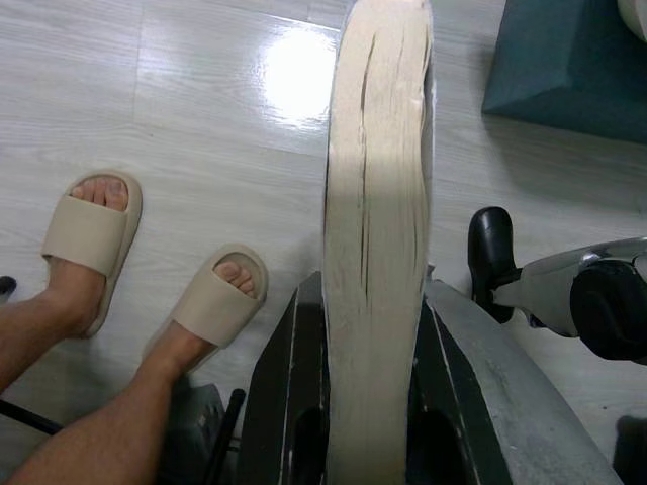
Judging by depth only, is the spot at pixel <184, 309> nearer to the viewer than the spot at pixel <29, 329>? No
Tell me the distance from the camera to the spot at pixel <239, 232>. 63.0cm
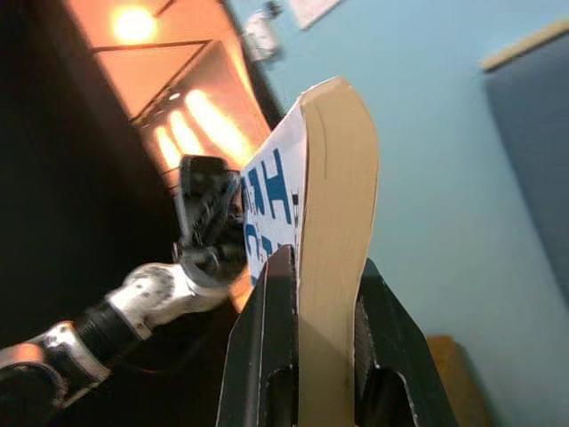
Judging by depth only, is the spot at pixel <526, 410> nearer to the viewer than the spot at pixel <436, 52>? No
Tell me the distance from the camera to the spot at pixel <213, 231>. 29.0cm
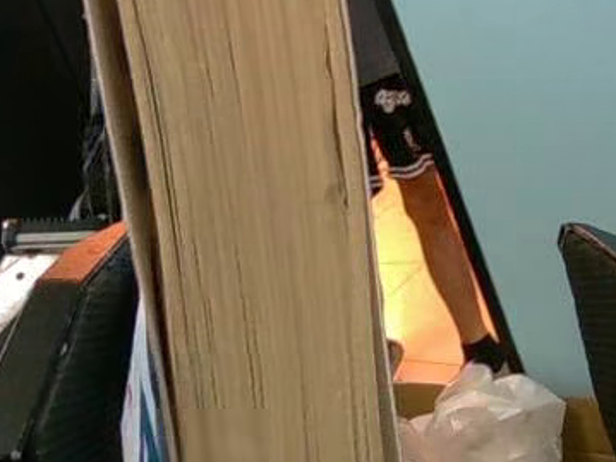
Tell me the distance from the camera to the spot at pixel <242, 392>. 8.9cm
